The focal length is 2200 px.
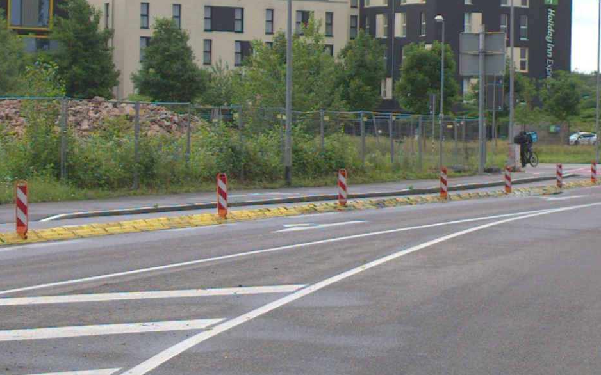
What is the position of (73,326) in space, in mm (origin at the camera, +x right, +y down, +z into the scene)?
(-1595, 971, 15461)

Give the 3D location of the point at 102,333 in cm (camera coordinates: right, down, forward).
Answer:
(-136, 99, 1515)

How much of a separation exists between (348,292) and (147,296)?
1913mm

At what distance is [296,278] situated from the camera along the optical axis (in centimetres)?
2085

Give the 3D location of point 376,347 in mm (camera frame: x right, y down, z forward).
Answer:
(515, 1082, 14948)

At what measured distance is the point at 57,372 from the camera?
1273 cm

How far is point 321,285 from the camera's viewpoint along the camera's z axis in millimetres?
20167

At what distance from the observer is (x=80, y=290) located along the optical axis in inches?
731

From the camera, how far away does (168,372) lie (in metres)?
13.1

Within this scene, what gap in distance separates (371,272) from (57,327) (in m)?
7.09

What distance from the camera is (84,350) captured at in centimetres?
1411

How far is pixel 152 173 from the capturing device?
4671 cm

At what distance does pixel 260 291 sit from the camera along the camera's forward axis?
19.1 meters

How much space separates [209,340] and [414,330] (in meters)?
2.00

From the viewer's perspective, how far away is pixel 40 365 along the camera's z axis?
13.3 meters
